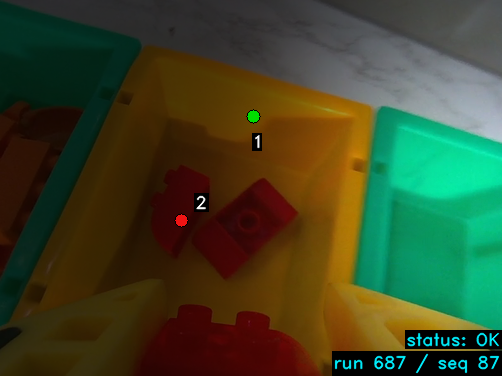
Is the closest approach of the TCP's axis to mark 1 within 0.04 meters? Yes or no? yes
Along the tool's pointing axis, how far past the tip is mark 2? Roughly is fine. approx. 0.08 meters
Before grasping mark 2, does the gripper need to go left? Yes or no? yes
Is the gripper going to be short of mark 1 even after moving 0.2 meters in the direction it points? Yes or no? no
